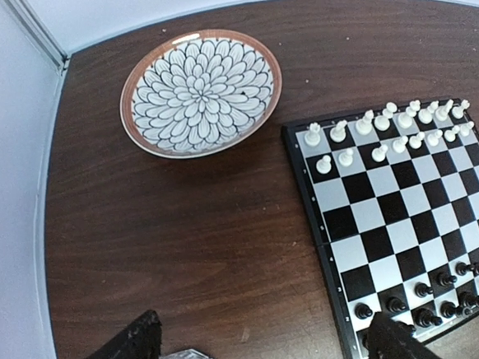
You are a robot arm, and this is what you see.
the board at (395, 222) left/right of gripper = Right
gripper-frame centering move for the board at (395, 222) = Right: 14.0 cm; down: 6.2 cm
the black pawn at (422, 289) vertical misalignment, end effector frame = Down: 11.2 cm
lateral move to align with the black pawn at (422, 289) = Right: 16.5 cm
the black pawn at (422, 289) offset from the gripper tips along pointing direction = 11.6 cm
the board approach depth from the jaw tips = 17.1 cm
